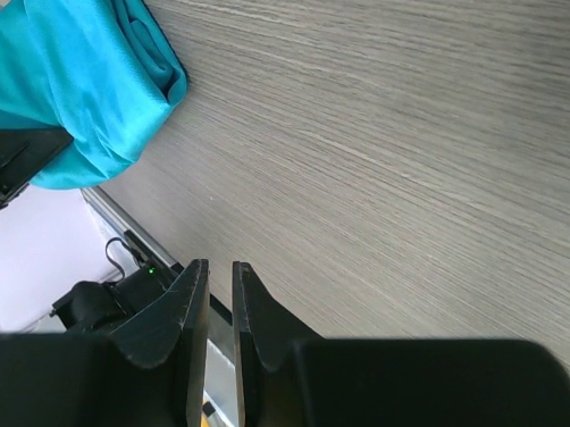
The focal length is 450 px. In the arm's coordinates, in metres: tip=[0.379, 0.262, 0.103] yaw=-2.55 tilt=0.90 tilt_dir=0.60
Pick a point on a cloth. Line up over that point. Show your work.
Cloth: at (75, 55)
Where the gripper would land: (385, 156)
Gap right in the picture ≈ -0.232 m
Gap up in the picture ≈ -0.049 m (measured parallel to the ground, though from here the point appears above the landing spot)
Picture right, in the arm's axes = (cos(yaw), sin(yaw)) = (cos(-2.55), sin(-2.55)) = (-0.830, -0.558)
Picture up, in the arm's axes = (-sin(yaw), cos(yaw)) = (0.558, -0.830)
Move = gap right × picture right + gap up × picture up = -0.232 × (-0.830, -0.558) + (-0.049) × (0.558, -0.830) = (0.165, 0.170) m
Goal = tip + move = (0.379, 0.262) + (0.165, 0.170) = (0.544, 0.432) m
Distance to move = √(0.165² + 0.170²) = 0.237 m
Lined up already (within 0.02 m)? 0.237 ≥ 0.02, so no
